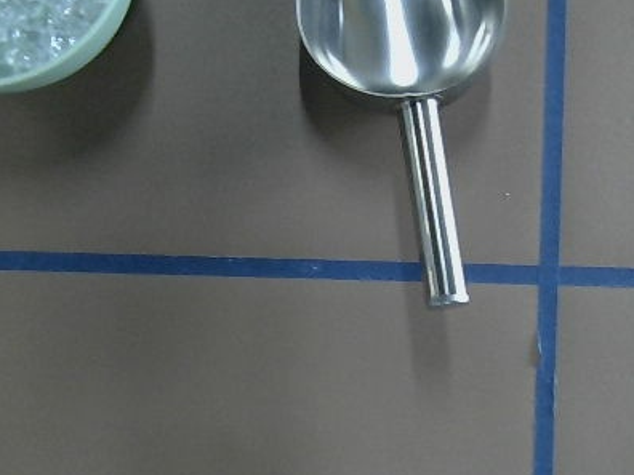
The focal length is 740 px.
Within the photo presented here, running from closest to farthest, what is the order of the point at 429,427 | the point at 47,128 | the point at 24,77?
1. the point at 24,77
2. the point at 429,427
3. the point at 47,128

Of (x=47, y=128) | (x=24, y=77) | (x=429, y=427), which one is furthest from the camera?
(x=47, y=128)

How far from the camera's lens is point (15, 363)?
0.379 meters

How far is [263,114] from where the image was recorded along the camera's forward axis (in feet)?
1.263

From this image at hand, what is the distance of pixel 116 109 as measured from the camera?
0.389 m

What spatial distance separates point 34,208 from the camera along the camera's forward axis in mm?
387

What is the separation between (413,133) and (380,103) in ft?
0.074

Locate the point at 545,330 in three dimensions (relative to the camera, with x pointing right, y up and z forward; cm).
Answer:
(11.5, -4.7, 36.5)

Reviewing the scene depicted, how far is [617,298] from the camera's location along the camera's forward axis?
36.5 cm

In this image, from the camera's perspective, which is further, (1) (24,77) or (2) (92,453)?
(2) (92,453)

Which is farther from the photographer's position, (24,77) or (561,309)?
(561,309)

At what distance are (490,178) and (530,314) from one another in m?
0.072

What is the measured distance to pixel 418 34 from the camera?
0.359 m

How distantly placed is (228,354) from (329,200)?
9.3 cm

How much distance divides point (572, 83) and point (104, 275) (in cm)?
25.7

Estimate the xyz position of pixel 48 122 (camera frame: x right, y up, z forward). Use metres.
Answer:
(-0.135, 0.058, 0.391)

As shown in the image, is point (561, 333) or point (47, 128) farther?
point (47, 128)

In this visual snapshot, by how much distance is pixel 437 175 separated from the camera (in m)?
0.327

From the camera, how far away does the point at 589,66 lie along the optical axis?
1.241ft

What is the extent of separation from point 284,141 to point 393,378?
132 mm

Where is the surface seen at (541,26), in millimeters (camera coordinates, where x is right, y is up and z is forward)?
(116, 109, 382)

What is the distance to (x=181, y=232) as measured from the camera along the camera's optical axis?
0.381 meters

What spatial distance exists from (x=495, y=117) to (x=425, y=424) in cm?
16.1
